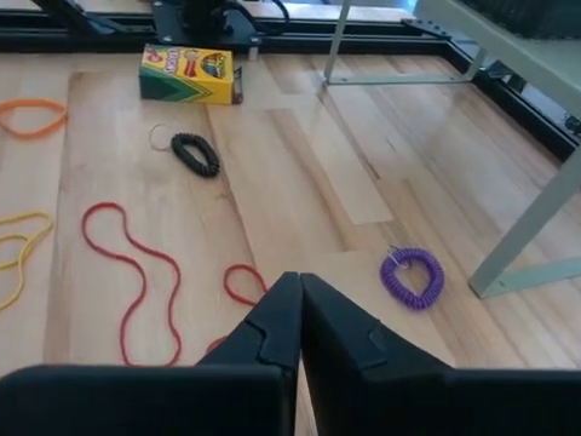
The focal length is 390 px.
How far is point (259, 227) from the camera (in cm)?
31.6
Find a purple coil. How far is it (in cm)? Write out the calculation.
Pixel: (420, 302)
Endpoints: (387, 258), (440, 294)
Size in the image = √((440 − 387)² + (294 − 258)²) = 64 px
Actual size ≈ 4.5 cm
Distance from the camera = focal length × actual size ÷ size in the image = 390 × 4.5 ÷ 64 = 27.4 cm
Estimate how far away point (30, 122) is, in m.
0.363
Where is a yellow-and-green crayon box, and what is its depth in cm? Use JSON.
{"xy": [189, 74], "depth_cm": 40.9}
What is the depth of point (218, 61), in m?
0.438
